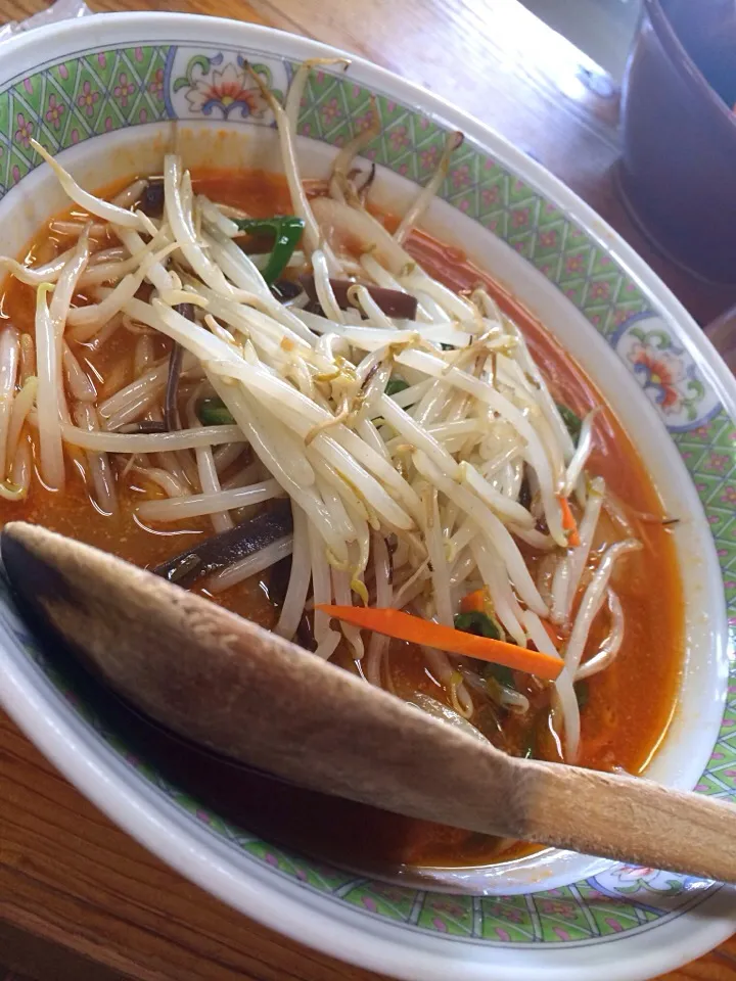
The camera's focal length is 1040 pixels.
The carrot strip at <447, 640> appears at a camera distance of 22.6 centimeters.
In camera coordinates, the black fungus strip at <228, 546> has a depth of 22.5 centimeters.
From where the picture was taken, the green chili pepper slice at <281, 239> is about 26.6 centimeters away.
When pixel <100, 448> and pixel <388, 252> are compared by distance to the camera, the closer is pixel <100, 448>.
The distance between the lens and pixel <445, 144> is 29.7 centimeters.
The range from the camera to pixel <450, 214> is 30.5 centimeters.
